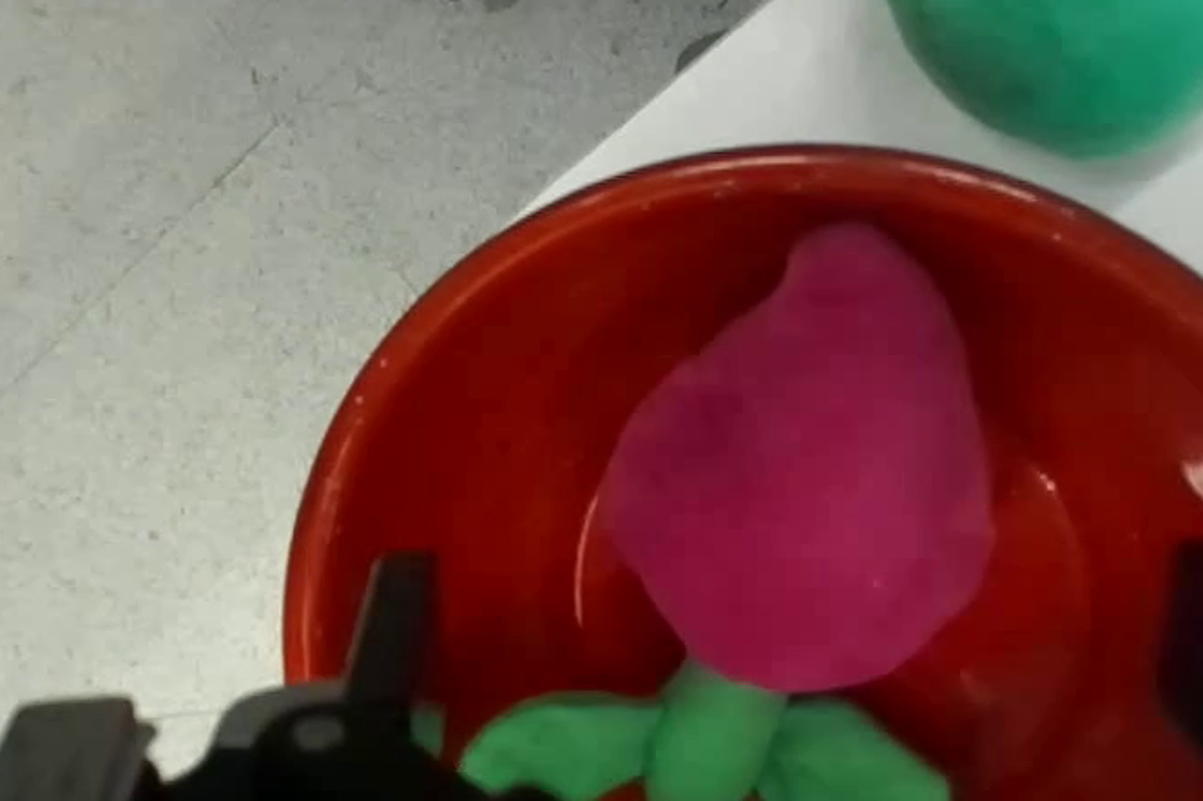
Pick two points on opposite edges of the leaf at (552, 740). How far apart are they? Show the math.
Real size ≈ 3.0 cm
Endpoints: (485, 727), (645, 759)
Size in the image = √((645 − 485)² + (759 − 727)²) = 163 px
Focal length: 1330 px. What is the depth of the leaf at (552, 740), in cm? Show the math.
Distance = focal length × real size / size in the image = 1330 × 3.0 / 163 = 24.5 cm
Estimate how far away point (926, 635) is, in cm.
21.7
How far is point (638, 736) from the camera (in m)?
0.245
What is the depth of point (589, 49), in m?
0.722
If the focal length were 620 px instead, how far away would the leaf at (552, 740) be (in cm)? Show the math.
Distance = focal length × real size / size in the image = 620 × 3.0 / 163 = 11.4 cm
